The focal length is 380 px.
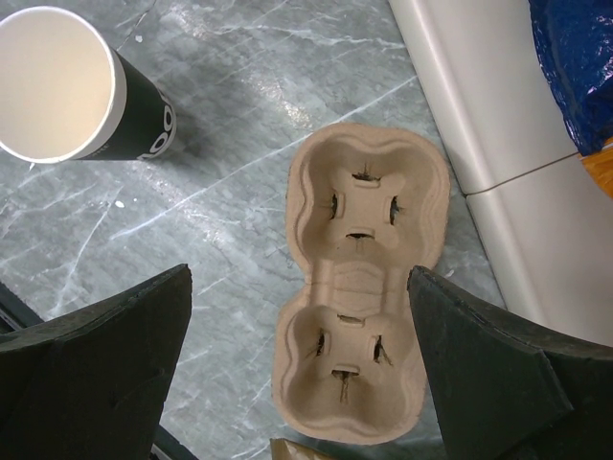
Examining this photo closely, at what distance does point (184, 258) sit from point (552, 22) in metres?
0.323

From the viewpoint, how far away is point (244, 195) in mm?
321

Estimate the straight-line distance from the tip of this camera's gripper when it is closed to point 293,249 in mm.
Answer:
102

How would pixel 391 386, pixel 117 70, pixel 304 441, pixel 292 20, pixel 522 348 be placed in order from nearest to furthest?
pixel 522 348
pixel 117 70
pixel 391 386
pixel 292 20
pixel 304 441

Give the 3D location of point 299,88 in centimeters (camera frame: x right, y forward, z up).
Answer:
(-1.2, 31.0, 11.5)

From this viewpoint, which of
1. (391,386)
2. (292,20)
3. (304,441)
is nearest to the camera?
(391,386)

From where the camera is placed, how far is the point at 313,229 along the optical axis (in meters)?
0.265

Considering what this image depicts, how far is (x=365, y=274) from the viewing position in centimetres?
24.8

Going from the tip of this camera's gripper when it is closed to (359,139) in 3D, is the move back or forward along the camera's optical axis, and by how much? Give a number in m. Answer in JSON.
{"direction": "forward", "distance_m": 0.094}

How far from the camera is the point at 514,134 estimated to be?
0.892 ft

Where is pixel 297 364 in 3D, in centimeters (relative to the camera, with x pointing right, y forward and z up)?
(-1.1, 25.8, -9.4)

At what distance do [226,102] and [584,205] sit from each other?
29.1 centimetres

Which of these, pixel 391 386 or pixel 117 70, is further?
pixel 391 386

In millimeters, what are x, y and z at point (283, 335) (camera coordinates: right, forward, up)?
(-20, 256, -73)

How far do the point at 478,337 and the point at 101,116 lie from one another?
0.226 metres

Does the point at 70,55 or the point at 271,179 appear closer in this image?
the point at 70,55

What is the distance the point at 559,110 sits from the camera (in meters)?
0.270

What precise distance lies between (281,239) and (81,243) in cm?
18.2

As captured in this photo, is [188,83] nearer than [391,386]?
No

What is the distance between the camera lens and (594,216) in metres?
0.276

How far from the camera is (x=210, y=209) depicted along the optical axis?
325 mm

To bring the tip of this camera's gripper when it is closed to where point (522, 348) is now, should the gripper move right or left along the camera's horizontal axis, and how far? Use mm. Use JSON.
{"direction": "right", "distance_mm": 45}

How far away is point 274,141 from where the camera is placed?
1.035ft

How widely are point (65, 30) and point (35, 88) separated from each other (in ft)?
0.133

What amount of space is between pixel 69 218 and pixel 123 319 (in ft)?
0.977

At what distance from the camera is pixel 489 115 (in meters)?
0.270

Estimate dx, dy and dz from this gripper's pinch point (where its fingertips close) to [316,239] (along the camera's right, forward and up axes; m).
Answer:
(0.007, 0.120, 0.011)
